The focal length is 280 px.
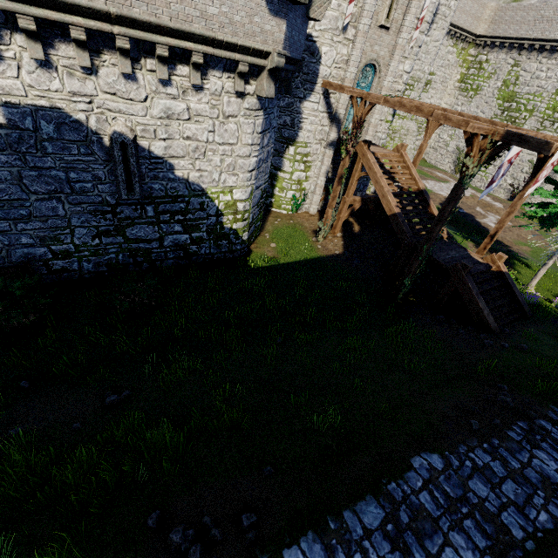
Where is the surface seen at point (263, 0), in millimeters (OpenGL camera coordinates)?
(-452, 8253, -8266)

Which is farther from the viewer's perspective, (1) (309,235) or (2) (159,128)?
(1) (309,235)

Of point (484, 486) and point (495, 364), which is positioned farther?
point (495, 364)

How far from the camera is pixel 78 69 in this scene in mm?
7660

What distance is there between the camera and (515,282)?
608 inches

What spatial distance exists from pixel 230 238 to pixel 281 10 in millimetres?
8395

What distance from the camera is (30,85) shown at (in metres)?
7.42

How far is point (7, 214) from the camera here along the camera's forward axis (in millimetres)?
8875

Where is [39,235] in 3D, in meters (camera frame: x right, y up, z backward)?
(-8.30, 1.50, -9.67)

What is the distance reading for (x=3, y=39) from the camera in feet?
22.2

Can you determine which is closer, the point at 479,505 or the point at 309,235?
the point at 479,505

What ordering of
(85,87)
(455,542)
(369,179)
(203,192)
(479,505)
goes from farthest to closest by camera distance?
1. (369,179)
2. (203,192)
3. (85,87)
4. (479,505)
5. (455,542)

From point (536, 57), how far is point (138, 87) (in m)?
39.1

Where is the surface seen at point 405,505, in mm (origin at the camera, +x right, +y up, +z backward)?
(2190, -3906, -4816)

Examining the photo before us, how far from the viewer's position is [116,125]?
28.7 feet

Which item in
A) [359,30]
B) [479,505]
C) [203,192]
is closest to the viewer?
[479,505]

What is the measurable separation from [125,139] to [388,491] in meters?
11.5

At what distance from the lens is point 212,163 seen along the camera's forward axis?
35.9 feet

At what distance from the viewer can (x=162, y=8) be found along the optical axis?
289 inches

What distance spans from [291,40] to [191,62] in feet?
12.7

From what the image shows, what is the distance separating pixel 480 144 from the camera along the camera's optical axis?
30.3ft

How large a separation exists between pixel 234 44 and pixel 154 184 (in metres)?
5.24

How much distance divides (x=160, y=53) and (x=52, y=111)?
3.48 meters
